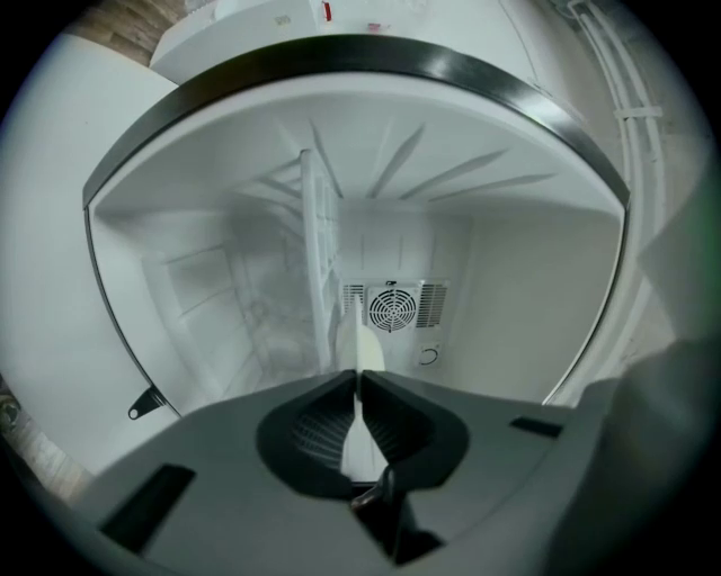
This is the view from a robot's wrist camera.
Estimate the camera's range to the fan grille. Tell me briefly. Roughly 280mm from the viewpoint.
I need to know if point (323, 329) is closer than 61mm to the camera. No.
